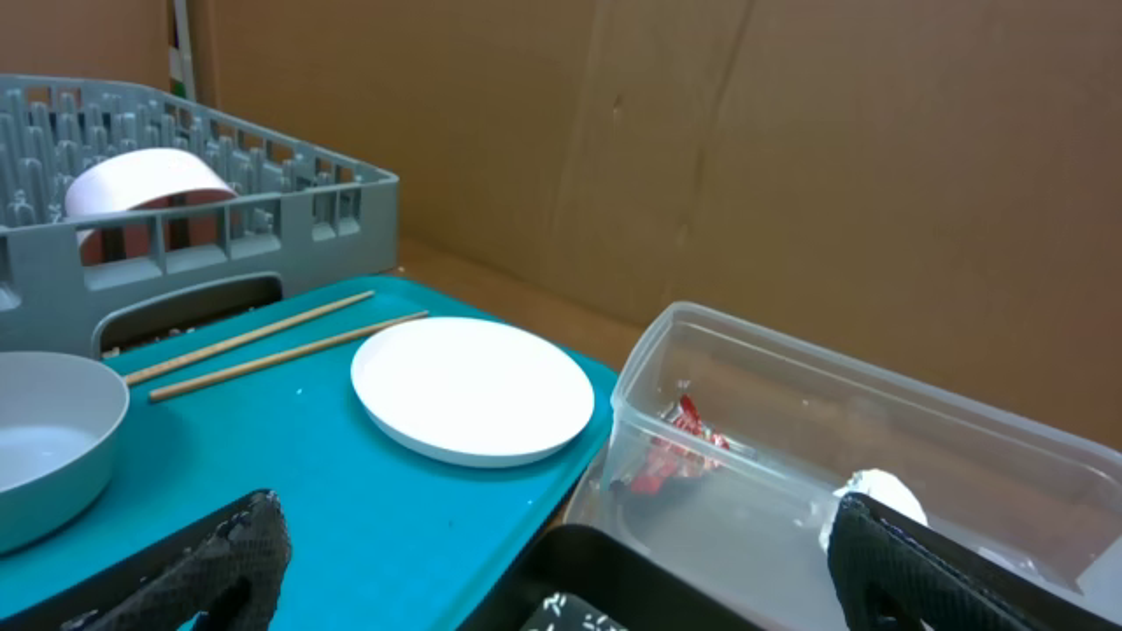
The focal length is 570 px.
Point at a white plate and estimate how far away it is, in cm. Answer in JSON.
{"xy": [474, 391], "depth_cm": 45.0}
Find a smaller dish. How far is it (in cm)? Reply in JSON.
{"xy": [63, 393], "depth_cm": 31.9}
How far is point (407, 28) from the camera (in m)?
0.671
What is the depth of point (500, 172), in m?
0.675
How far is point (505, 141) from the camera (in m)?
0.659
